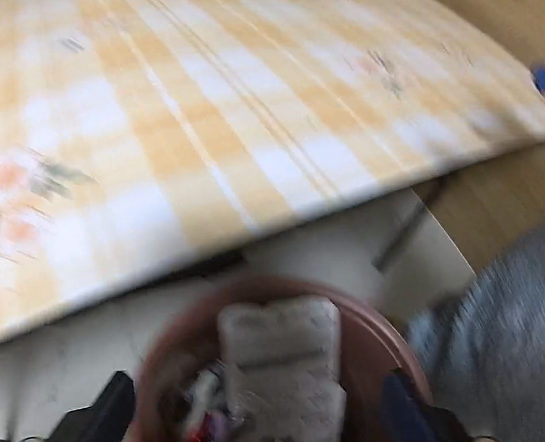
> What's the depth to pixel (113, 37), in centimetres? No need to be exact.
25 cm
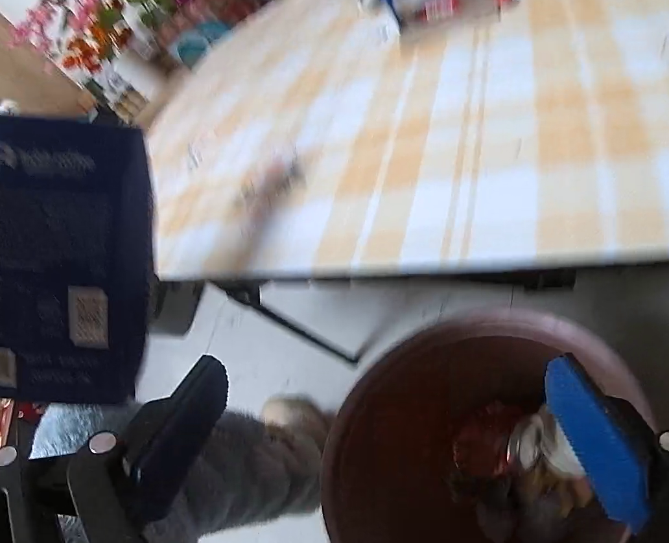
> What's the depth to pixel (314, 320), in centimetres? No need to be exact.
89 cm
